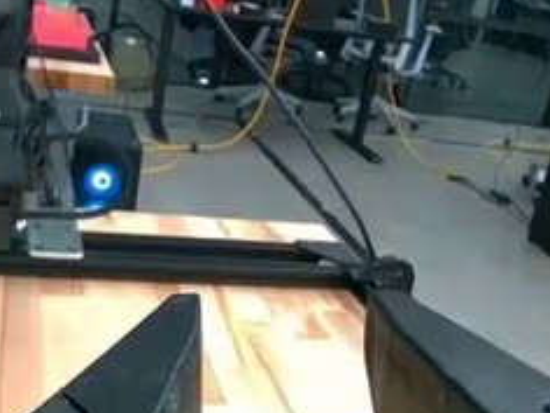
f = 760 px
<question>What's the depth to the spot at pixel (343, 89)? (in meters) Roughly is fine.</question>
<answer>5.1 m</answer>
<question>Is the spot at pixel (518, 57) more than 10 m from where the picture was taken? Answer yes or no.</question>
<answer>no</answer>
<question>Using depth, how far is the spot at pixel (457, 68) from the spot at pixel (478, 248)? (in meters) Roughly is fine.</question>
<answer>2.2 m</answer>
